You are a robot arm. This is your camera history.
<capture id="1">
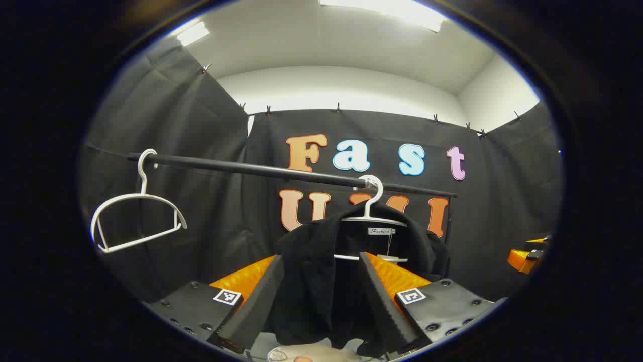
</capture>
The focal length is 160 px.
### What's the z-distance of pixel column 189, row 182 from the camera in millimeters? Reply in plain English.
That's 637mm.

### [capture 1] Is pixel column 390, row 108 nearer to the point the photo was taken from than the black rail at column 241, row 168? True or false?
False.

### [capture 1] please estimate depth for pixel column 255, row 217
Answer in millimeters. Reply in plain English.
It's roughly 1119mm from the lens.

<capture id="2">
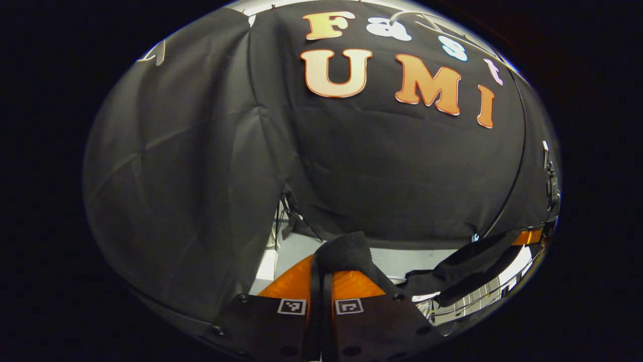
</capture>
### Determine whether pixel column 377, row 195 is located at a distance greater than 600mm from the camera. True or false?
True.

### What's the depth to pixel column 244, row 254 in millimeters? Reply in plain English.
Depth: 764mm.

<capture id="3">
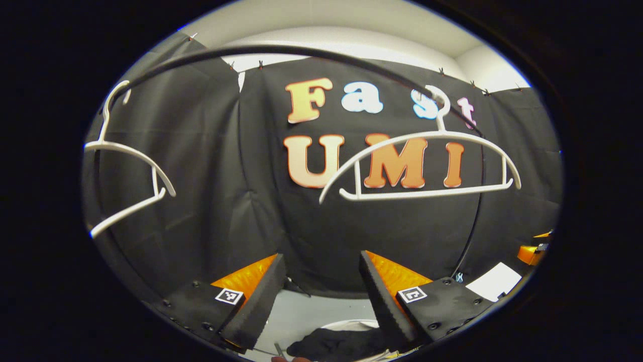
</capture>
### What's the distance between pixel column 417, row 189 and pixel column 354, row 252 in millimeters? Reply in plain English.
Around 627mm.

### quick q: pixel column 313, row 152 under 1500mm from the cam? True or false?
True.

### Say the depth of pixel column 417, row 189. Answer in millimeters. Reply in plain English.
849mm, roughly.

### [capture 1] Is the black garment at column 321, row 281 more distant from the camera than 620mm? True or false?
False.

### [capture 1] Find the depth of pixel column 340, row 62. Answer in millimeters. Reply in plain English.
Maybe 1668mm.

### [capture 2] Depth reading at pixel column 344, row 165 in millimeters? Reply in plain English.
Roughly 900mm.

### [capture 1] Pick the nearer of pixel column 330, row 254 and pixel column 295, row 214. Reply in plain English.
That would be pixel column 330, row 254.

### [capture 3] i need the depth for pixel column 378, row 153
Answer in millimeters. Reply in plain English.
Its depth is about 858mm.

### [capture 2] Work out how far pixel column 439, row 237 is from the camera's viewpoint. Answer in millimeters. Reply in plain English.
It's about 974mm away.

